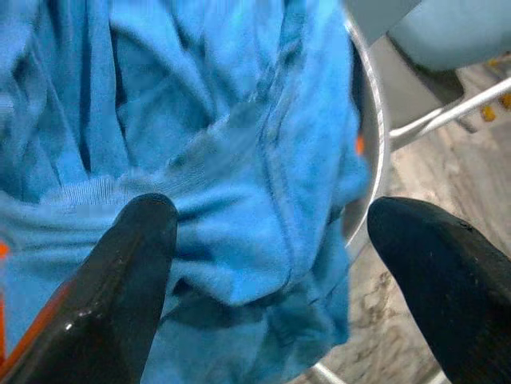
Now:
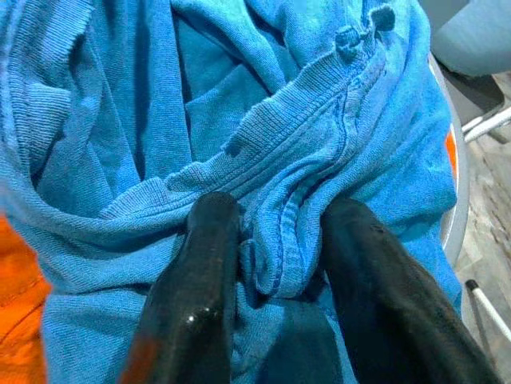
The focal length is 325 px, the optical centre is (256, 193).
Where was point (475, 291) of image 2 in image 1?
hidden
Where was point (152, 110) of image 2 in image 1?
[95, 112]
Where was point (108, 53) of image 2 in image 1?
[56, 61]
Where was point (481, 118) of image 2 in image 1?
[442, 110]
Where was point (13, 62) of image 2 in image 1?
out of view
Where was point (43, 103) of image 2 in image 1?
out of view
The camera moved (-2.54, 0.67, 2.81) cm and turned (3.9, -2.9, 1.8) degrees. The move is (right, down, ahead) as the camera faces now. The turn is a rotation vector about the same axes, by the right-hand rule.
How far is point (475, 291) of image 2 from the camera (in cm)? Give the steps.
In image 1: hidden, so can't triangulate
Depth by eye ≈ 93.0 cm
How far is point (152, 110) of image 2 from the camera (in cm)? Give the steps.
In image 1: (95, 112)
Lens distortion: small
With the camera's turn undone = (95, 112) rotated by (-3.9, 2.9, -1.8) degrees = (115, 141)
Parallax in x = 115 - 152 = -37 px
Pixels from centre = 115 - 256 = -141 px
Depth = (focal length · move right - pixels from centre · move ahead) / parallax = (325 · (-2.54) - (-141) · 2.81) / (-37) = (-825.5 - (-396.21)) / (-37) = -429.29 / (-37) = 11.6 cm
